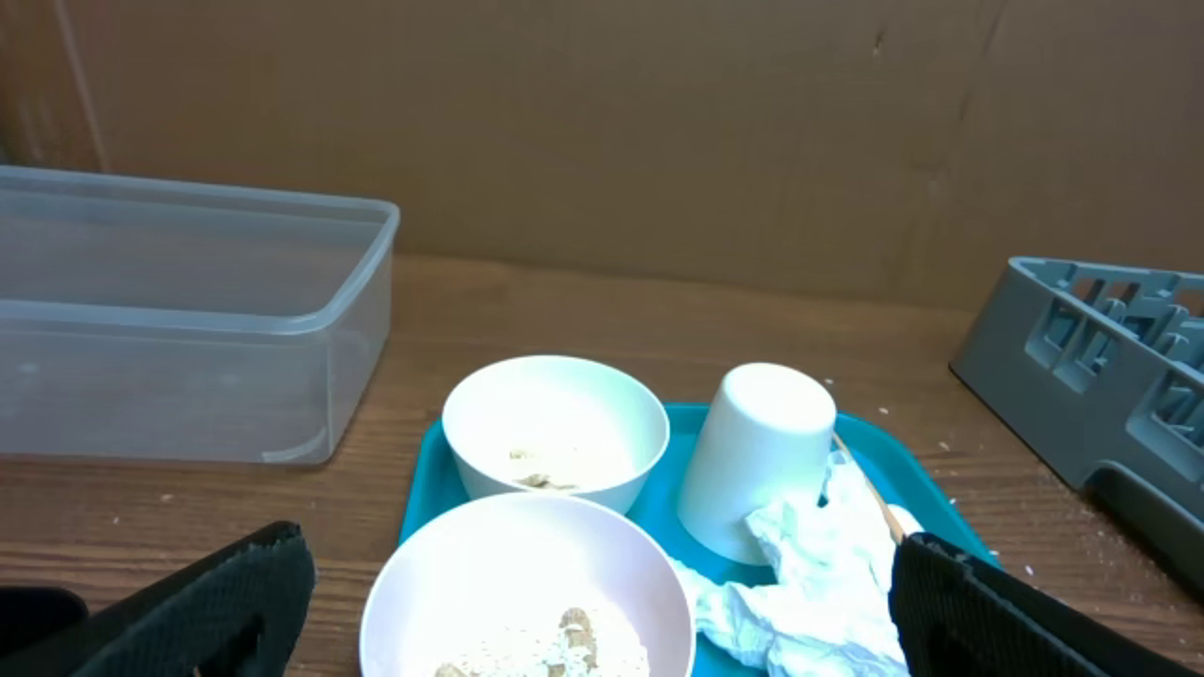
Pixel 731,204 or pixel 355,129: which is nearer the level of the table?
pixel 731,204

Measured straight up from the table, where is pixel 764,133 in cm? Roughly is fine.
15

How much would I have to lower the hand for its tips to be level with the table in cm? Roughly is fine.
17

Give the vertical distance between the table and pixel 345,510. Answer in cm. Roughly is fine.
0

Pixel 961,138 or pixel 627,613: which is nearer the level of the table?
pixel 627,613

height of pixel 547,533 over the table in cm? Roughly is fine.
5

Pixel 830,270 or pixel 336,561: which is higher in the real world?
pixel 830,270

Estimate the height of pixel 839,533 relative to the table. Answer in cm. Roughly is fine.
4

